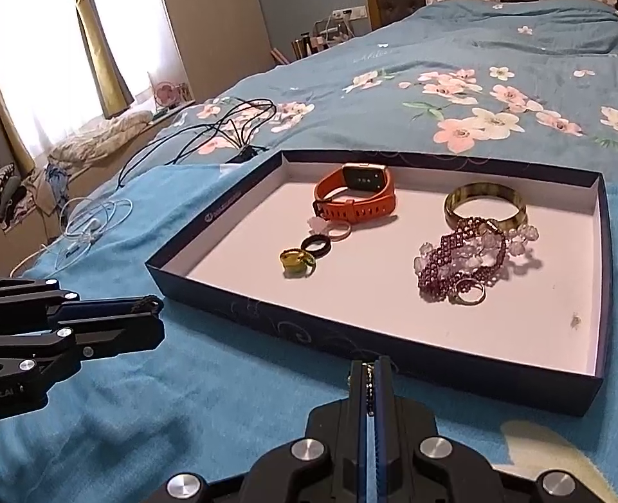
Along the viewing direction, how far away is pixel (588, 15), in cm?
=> 116.8 cm
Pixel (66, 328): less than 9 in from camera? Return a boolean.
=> True
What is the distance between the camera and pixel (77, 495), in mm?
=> 171 mm
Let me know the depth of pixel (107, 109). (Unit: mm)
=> 2265 mm
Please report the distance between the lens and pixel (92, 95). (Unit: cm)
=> 221.5 cm
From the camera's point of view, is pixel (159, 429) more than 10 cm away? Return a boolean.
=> True
